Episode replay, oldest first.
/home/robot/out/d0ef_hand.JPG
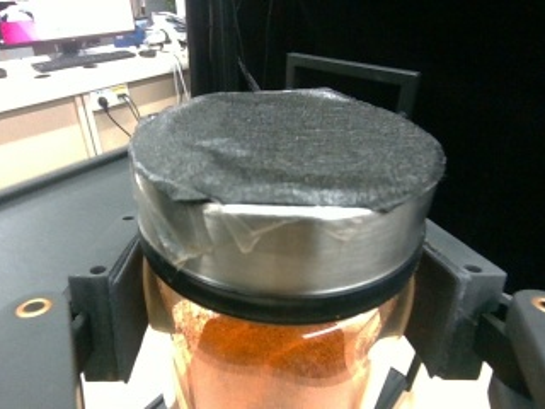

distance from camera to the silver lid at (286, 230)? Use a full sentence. In camera coordinates, the silver lid at (286, 230) has a depth of 5.4 cm.
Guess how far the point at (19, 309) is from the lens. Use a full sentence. Along the camera's viewing axis, the point at (19, 309) is 6.3 cm out.
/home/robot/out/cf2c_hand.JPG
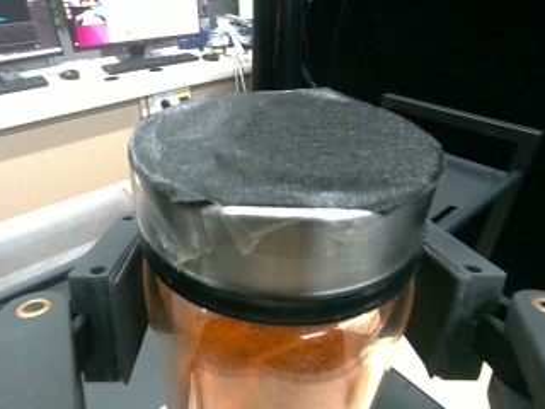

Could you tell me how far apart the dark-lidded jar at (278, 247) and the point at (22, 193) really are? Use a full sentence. Measured in 3D, the distance from the dark-lidded jar at (278, 247) to the point at (22, 193) is 155.6 cm.
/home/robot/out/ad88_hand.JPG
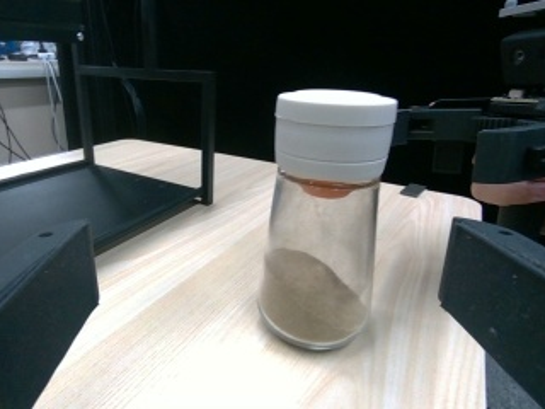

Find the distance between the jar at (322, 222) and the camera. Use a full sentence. As far as I can tell, the jar at (322, 222) is 17.4 cm from the camera.
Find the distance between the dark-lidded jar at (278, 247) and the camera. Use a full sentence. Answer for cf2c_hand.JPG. The photo places the dark-lidded jar at (278, 247) at a depth of 5.4 cm.
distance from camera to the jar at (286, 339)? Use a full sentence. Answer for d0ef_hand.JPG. The camera is separated from the jar at (286, 339) by 6.3 cm.
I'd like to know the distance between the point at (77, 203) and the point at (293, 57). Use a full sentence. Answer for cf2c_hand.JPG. The point at (77, 203) and the point at (293, 57) are 100.1 cm apart.
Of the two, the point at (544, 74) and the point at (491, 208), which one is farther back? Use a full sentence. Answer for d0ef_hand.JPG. In terms of distance to the camera, between the point at (544, 74) and the point at (491, 208) the larger belongs to the point at (491, 208).
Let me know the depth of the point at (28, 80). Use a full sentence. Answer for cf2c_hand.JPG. The point at (28, 80) is at a depth of 145.5 cm.
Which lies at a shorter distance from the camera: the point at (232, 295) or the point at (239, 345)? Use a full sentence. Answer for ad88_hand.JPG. Out of the point at (232, 295) and the point at (239, 345), closest to the camera is the point at (239, 345).
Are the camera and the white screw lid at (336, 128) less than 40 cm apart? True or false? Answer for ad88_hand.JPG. true
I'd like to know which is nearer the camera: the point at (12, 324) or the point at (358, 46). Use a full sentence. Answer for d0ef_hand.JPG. Of the point at (12, 324) and the point at (358, 46), the lower depth value goes to the point at (12, 324).
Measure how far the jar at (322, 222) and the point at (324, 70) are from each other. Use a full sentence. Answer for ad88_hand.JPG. A string stretched from the jar at (322, 222) to the point at (324, 70) would measure 98.7 cm.
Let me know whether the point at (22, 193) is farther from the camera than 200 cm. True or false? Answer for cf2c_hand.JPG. false
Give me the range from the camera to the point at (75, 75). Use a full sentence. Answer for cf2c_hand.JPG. The distance from the camera to the point at (75, 75) is 151.8 cm.
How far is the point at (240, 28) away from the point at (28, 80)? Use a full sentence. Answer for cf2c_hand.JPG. As the crow flies, the point at (240, 28) to the point at (28, 80) is 104.7 cm.
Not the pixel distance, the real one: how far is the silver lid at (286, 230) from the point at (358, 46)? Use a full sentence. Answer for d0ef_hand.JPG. The direct distance between the silver lid at (286, 230) and the point at (358, 46) works out to 118.2 cm.
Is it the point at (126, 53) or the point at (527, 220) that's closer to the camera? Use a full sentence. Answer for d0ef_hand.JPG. Measured from the camera, the closer of the point at (126, 53) and the point at (527, 220) is the point at (527, 220).
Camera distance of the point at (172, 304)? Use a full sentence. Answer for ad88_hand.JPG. The range from the camera to the point at (172, 304) is 23.9 cm.
